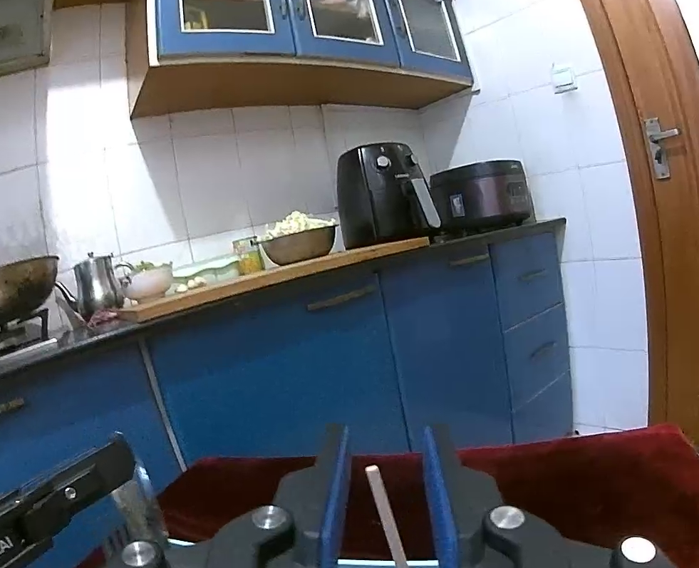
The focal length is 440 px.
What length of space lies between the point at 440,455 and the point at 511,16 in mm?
1576

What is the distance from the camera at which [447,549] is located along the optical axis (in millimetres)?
70

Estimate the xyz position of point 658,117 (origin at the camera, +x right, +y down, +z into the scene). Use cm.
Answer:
(85.7, -50.3, 95.2)

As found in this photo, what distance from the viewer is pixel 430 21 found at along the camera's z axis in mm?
1299

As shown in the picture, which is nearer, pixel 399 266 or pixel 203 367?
pixel 203 367

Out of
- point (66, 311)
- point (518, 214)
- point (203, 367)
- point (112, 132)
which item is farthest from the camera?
point (518, 214)

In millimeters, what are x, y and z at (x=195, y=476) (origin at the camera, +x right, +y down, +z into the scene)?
(-192, 229, 473)

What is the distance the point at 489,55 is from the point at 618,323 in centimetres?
101.1

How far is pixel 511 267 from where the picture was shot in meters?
1.140

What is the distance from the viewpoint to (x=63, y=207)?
0.944m

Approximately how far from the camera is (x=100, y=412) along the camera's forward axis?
0.554 meters

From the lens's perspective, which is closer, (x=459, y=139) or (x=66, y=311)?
(x=66, y=311)

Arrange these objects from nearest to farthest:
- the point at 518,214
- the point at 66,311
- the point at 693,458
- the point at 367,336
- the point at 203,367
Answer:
the point at 693,458
the point at 203,367
the point at 367,336
the point at 66,311
the point at 518,214

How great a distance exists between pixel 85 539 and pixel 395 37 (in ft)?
4.748

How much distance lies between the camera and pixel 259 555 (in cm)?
6.5

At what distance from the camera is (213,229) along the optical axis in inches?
46.51

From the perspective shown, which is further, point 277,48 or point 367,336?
point 277,48

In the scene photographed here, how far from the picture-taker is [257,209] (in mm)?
1262

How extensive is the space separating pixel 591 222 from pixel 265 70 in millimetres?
1046

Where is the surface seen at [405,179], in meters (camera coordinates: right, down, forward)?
(0.144, -0.275, 1.123)

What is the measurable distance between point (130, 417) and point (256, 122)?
38.62 inches

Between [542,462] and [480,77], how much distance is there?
1.414 m

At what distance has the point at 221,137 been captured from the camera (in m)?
1.203
